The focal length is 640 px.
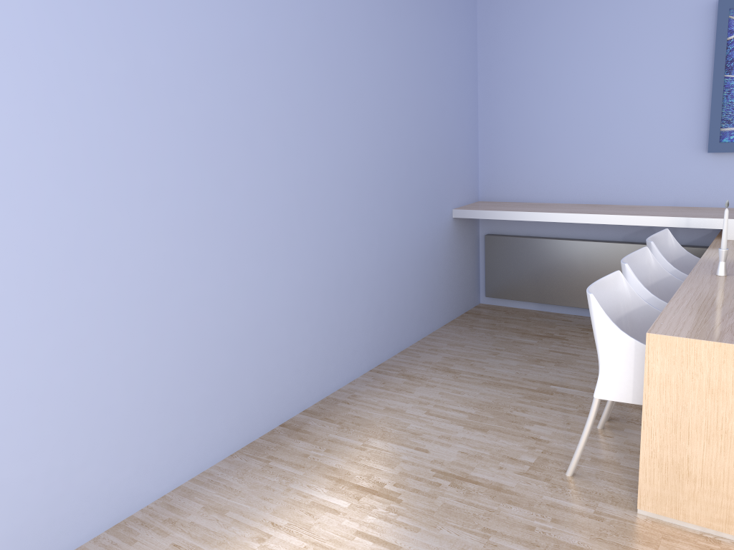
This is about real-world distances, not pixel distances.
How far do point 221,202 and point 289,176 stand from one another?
0.46 metres

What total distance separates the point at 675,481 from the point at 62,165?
2.44m

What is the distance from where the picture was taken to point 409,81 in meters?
4.01

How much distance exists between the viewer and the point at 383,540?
7.62 ft

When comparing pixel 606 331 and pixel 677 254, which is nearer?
pixel 606 331

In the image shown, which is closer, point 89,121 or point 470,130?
point 89,121

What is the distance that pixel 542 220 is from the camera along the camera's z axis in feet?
14.1

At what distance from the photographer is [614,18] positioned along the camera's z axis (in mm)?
4188

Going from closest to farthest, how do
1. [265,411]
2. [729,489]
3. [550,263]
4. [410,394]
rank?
1. [729,489]
2. [265,411]
3. [410,394]
4. [550,263]

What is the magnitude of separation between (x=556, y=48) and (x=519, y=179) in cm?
95

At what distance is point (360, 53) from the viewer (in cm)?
355

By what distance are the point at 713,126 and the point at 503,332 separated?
6.11ft

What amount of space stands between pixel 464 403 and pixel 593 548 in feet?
4.08

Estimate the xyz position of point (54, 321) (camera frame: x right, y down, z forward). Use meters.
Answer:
(-1.09, 0.16, 2.22)

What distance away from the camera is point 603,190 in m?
4.47

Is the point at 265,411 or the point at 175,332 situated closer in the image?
the point at 175,332

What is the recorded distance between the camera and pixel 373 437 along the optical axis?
3.08 meters

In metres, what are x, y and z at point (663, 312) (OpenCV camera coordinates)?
(1.14, 0.14, 2.44)

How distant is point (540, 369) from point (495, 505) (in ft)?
4.78

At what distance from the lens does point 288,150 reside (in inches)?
123

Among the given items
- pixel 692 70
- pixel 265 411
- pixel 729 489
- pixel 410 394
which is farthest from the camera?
pixel 692 70

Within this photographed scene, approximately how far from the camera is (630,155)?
4320 millimetres

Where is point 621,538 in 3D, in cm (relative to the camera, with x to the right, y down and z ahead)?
(91, 94, 227)
